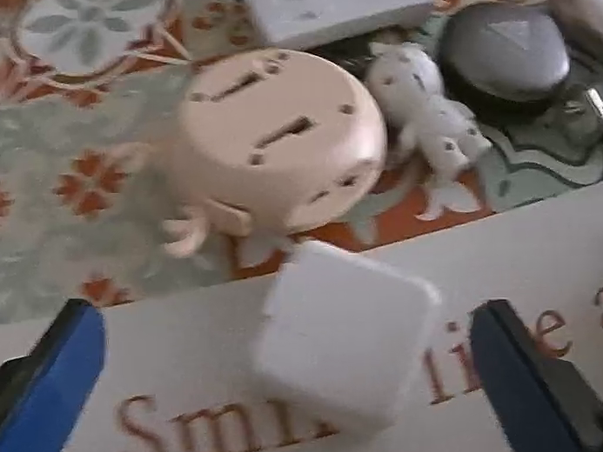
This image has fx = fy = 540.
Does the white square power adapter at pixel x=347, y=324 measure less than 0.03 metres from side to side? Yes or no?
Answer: no
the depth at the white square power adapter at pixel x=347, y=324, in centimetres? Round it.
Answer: 13 centimetres
